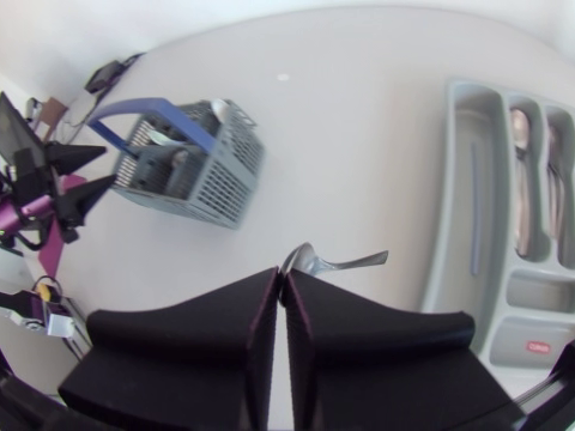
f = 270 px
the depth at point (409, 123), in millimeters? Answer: It's about 357 millimeters away.
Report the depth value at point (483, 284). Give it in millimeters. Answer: I'd estimate 251 millimeters.
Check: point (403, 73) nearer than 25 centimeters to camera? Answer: no
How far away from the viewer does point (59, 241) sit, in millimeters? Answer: The depth is 632 millimeters.
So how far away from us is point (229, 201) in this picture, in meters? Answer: Roughly 0.375 meters.
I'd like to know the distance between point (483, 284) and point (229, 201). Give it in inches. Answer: It's about 13.7 inches.
